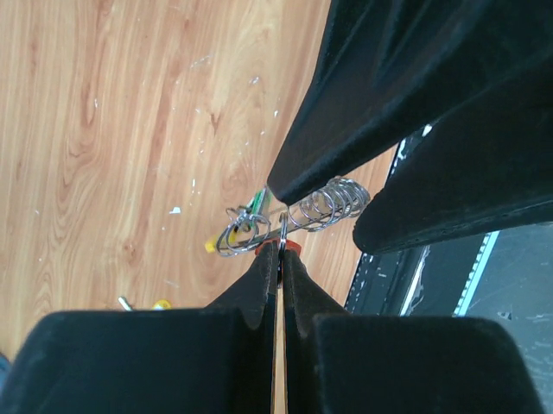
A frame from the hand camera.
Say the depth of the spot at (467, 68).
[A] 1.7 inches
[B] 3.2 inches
[A] 1.7 inches
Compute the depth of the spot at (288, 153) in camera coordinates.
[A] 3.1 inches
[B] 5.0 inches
[A] 3.1 inches
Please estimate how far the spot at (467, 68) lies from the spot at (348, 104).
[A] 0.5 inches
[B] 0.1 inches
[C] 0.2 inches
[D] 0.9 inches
[D] 0.9 inches
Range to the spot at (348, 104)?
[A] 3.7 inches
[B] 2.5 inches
[B] 2.5 inches
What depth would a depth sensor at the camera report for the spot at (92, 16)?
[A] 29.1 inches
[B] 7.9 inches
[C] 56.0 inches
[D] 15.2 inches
[D] 15.2 inches
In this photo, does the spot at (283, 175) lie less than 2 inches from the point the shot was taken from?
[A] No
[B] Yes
[A] No
